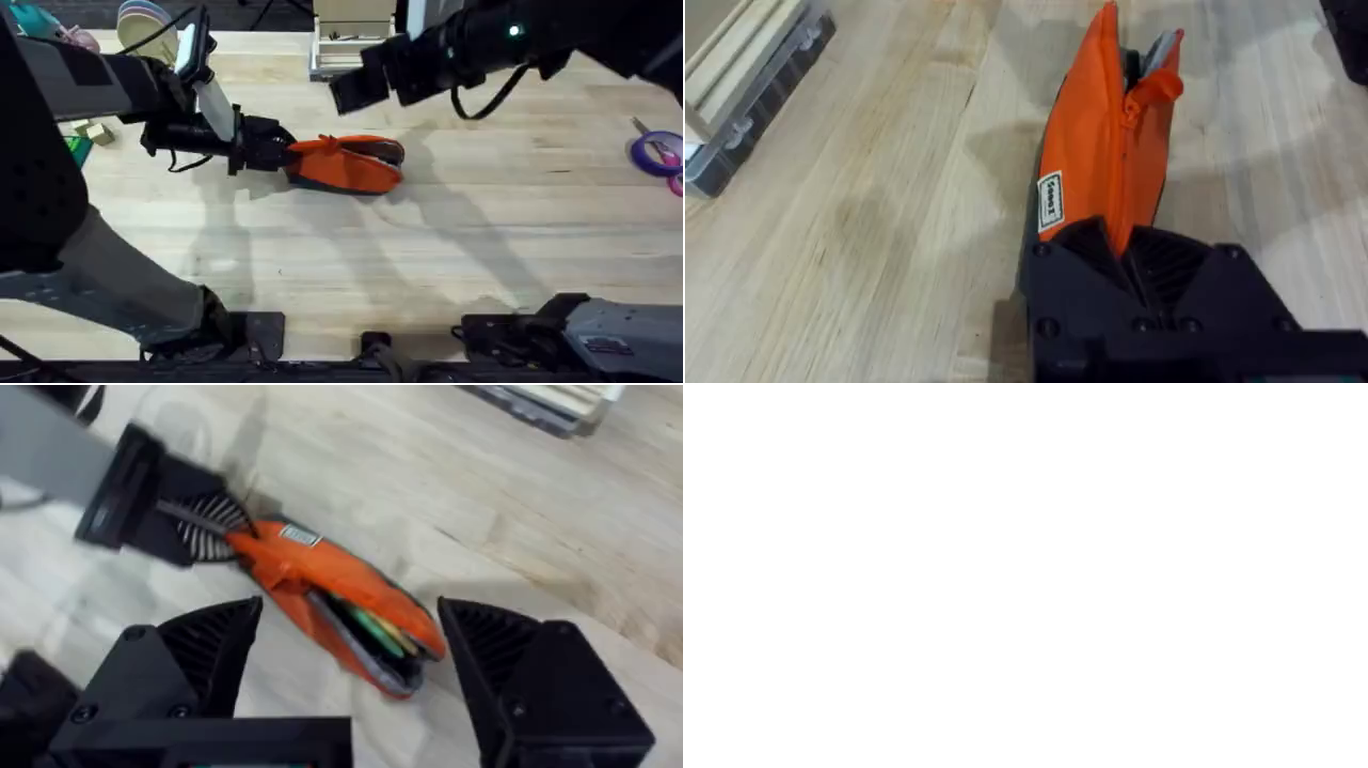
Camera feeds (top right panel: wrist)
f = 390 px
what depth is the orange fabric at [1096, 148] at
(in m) roughly 0.20m
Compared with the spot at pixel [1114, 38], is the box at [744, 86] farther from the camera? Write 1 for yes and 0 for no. 1
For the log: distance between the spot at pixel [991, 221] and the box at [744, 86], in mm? roughly 194mm
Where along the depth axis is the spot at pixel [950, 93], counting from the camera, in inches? roughly 13in
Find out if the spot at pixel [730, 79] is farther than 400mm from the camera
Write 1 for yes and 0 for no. 0
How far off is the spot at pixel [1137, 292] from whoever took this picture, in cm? roughly 15cm
